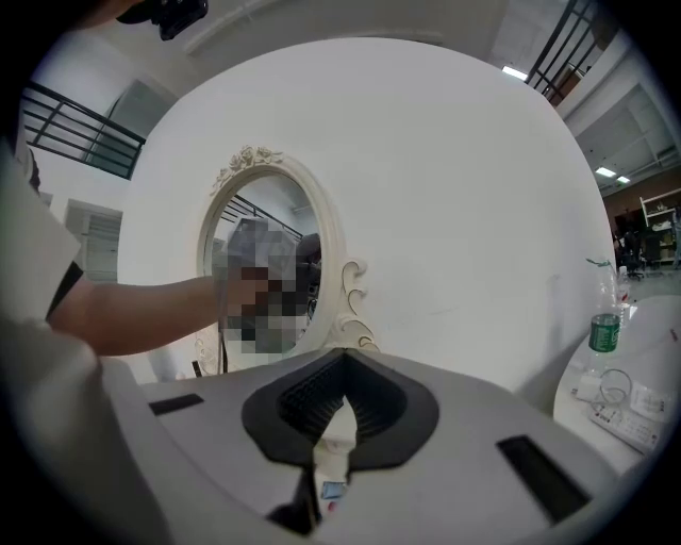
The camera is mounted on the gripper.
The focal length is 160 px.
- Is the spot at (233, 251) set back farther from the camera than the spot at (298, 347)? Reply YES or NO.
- NO.
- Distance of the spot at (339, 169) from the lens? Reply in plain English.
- It's roughly 14 inches from the lens.
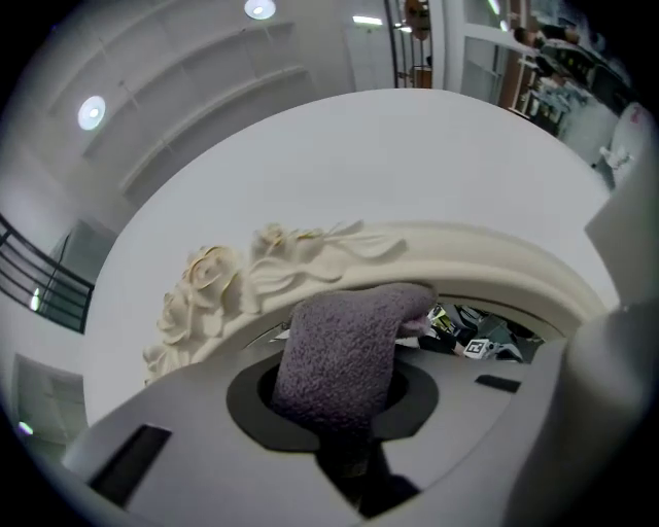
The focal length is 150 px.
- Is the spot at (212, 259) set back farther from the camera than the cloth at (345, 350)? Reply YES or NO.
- YES.
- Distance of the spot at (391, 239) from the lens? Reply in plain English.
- It's roughly 4 inches from the lens.
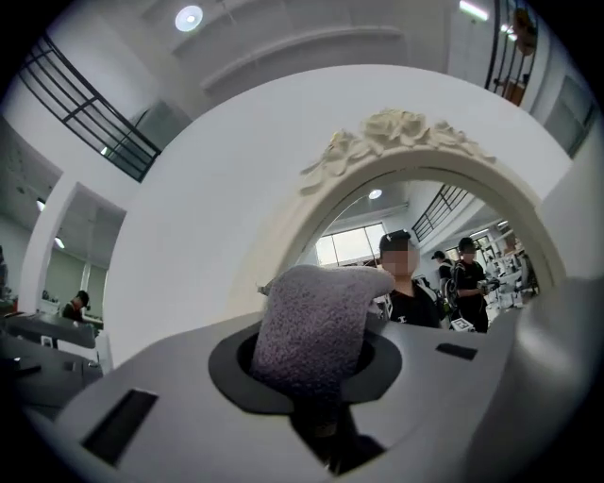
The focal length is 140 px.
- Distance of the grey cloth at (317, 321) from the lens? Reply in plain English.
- It's roughly 3 inches from the lens.
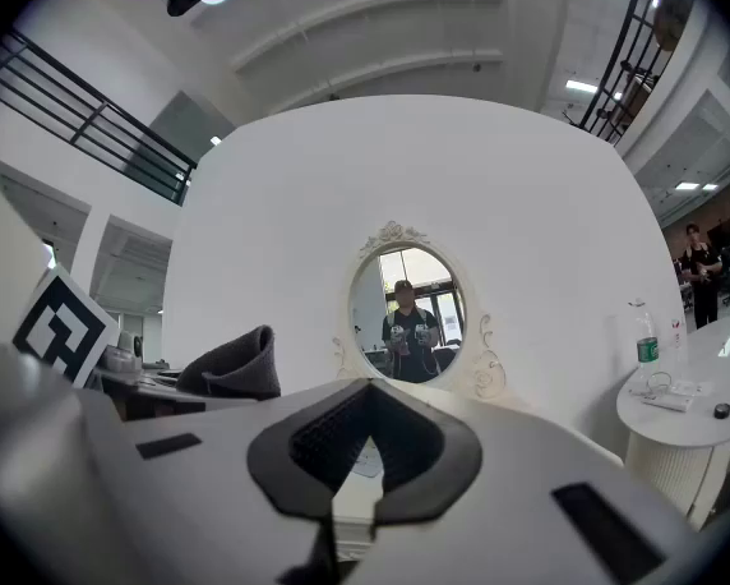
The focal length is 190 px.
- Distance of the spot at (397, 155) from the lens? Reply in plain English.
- It's roughly 33 inches from the lens.
